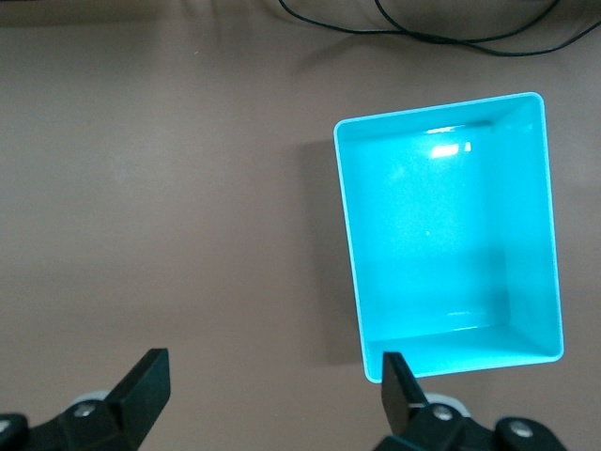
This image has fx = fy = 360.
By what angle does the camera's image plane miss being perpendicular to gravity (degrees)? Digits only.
5
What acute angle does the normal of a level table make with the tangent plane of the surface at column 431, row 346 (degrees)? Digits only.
3
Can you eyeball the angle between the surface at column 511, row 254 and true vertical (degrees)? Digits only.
4
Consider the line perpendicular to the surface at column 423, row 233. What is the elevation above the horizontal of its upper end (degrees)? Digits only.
90
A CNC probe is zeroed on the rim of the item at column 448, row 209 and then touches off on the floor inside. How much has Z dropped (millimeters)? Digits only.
104
